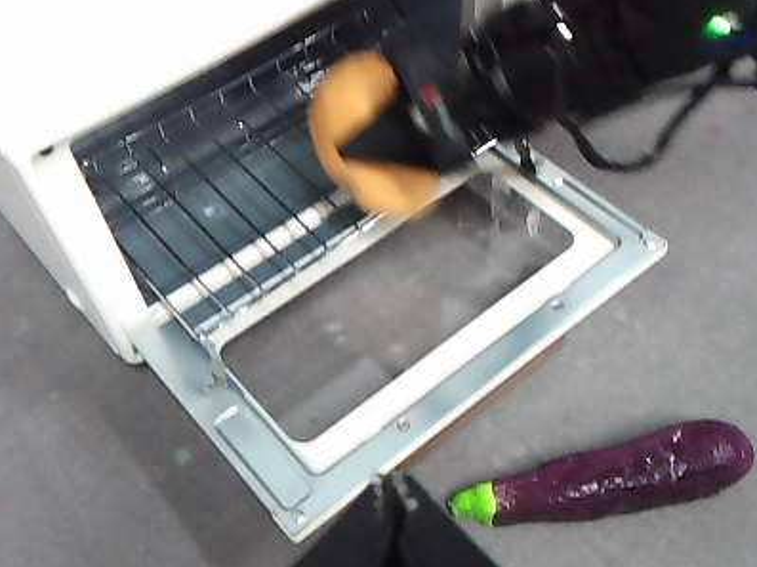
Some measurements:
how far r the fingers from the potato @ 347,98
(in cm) 36.7 centimetres in a straight line.
